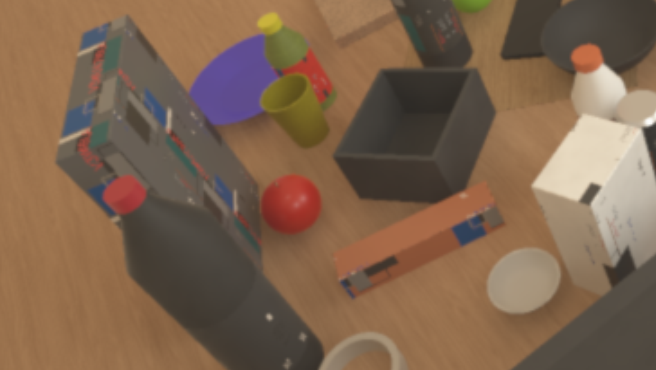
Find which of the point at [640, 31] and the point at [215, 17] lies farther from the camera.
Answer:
The point at [215, 17] is deeper.
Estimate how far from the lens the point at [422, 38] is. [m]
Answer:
That's 1.2 metres.
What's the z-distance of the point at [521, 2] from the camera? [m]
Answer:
1.2 metres.
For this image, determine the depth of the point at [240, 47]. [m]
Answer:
Maybe 1.4 metres.
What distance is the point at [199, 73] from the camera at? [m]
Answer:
Around 1.5 metres.
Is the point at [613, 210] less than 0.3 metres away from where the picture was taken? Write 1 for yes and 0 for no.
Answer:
0
